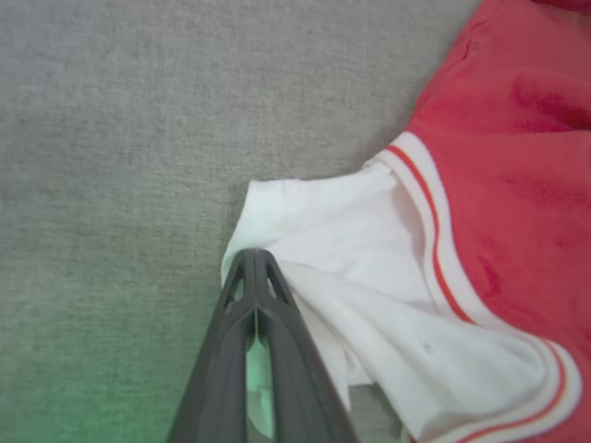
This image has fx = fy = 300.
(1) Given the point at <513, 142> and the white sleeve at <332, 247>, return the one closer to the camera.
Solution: white sleeve at <332, 247>
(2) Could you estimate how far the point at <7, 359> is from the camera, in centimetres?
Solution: 7.4
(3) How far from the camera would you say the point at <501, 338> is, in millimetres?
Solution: 118
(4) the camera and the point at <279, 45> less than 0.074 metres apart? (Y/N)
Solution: N
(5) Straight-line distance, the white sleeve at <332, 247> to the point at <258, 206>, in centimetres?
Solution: 3.0
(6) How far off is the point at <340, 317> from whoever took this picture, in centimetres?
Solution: 10.1
